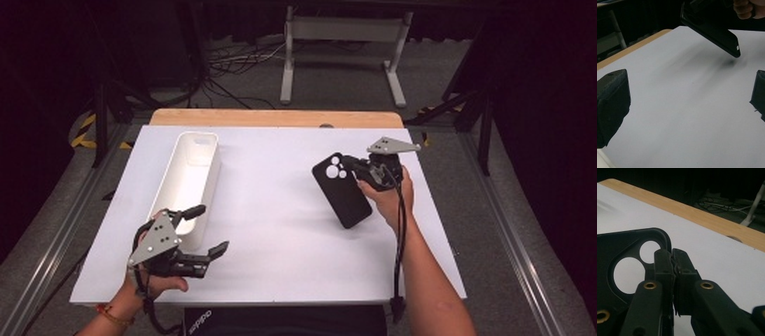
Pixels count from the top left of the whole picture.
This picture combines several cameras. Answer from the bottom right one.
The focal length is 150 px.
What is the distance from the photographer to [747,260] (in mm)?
305

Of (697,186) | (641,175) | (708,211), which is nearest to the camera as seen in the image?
(641,175)

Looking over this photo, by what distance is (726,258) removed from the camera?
11.93 inches

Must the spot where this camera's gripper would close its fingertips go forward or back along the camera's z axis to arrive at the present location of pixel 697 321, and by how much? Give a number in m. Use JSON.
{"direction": "back", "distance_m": 0.039}

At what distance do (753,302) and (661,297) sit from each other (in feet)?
0.721

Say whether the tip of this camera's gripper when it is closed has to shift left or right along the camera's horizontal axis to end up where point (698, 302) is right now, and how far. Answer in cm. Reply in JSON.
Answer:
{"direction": "right", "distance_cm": 1.7}

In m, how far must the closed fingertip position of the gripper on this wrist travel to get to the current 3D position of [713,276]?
0.173

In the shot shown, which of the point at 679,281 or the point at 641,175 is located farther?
the point at 641,175

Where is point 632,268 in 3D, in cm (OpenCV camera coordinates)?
(-8.5, 2.9, 26.0)

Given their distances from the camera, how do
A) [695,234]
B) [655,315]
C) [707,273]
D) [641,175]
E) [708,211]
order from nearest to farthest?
[655,315] → [707,273] → [695,234] → [641,175] → [708,211]

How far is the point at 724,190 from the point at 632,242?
2.098m

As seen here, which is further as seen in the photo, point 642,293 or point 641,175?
point 641,175

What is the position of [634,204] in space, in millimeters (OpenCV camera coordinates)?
(-133, -135, 419)

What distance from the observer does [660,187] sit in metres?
1.595

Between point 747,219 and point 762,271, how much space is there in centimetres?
143.7

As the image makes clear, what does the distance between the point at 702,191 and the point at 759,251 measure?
1728 millimetres

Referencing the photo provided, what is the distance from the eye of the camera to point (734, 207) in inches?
74.27

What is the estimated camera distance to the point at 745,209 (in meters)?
1.870

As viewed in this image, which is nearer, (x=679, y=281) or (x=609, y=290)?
(x=679, y=281)

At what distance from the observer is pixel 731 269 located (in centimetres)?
28.5

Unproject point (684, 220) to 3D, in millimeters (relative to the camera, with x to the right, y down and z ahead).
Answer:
(8, -77, 381)

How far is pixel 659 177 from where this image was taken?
151.7 cm

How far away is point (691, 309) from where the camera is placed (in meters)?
0.079

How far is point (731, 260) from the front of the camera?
30.1cm

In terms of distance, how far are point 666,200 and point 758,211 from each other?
64.76 inches

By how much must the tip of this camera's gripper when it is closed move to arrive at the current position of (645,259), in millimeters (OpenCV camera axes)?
(-57, 7, 166)

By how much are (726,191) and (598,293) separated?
2122 mm
